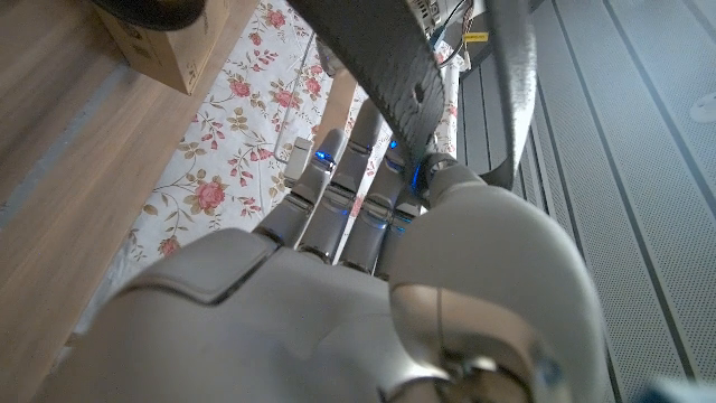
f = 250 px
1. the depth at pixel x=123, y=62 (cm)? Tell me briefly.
It's about 29.7cm away.
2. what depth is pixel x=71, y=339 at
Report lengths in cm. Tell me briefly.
Roughly 38.9cm.
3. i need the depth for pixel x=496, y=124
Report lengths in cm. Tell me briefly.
About 181.4cm.
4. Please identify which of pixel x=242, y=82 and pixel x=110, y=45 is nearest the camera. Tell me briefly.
Should be pixel x=110, y=45.
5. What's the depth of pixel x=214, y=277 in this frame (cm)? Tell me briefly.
6.2cm.
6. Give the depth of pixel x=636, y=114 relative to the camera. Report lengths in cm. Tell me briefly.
112.1cm or so.
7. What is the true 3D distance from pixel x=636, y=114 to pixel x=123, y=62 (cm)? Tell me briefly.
I'd say 174.4cm.
